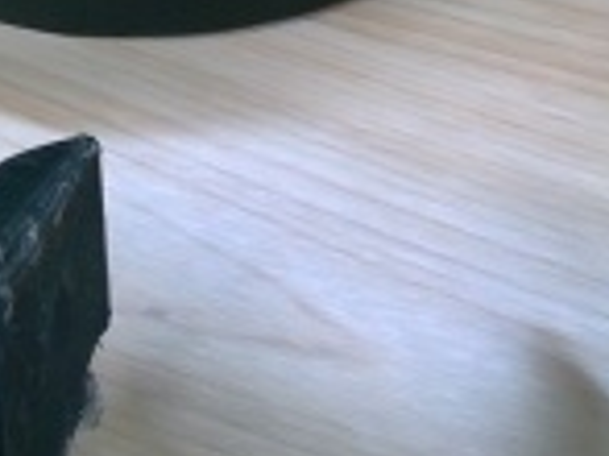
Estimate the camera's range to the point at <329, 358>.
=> It's 0.114 meters away.
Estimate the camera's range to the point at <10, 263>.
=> It's 0.070 meters away.
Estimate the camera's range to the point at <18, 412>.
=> It's 0.071 meters away.
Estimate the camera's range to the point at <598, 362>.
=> It's 0.115 meters away.
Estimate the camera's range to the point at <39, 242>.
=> It's 0.076 meters away.
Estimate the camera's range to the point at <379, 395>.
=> It's 0.112 meters away.
